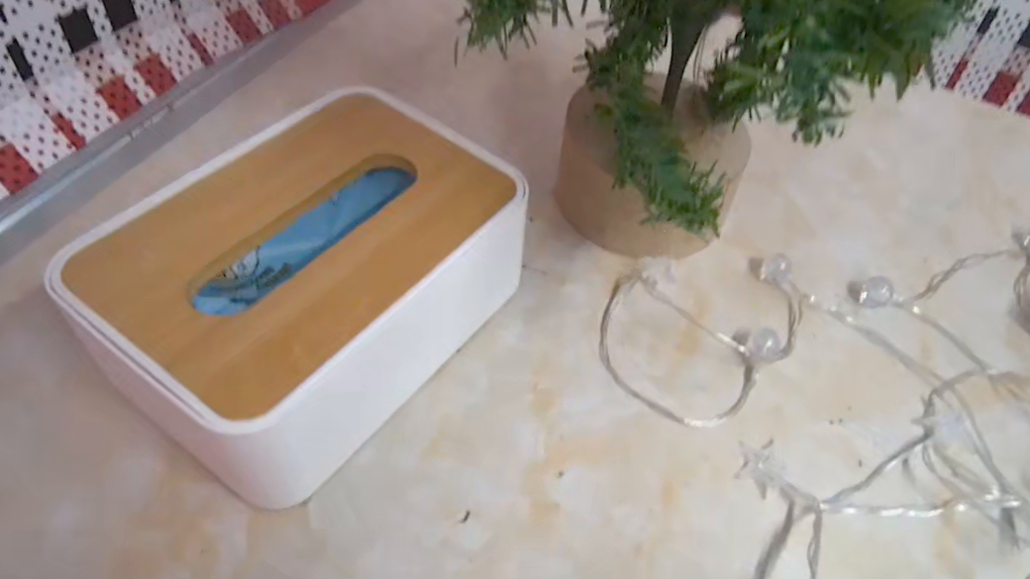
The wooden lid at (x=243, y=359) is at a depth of 24.9 cm.
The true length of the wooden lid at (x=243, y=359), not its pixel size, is 16.6 cm.
